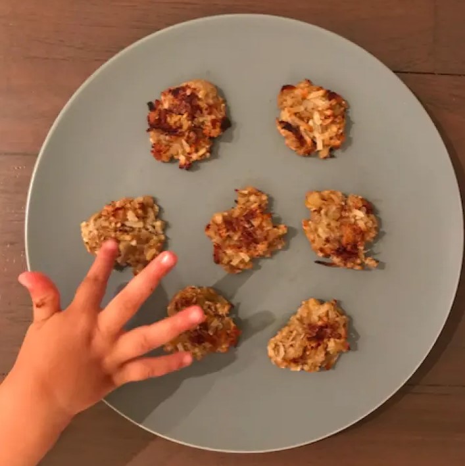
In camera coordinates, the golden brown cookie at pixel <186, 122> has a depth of 19.7 in.
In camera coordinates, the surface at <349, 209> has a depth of 19.9 in.
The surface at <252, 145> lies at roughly 20.2 in from the camera.
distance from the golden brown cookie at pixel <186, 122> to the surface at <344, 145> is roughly 3.6 in
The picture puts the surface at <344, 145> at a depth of 20.1 in.
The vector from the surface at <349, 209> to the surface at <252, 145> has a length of 2.6 in.
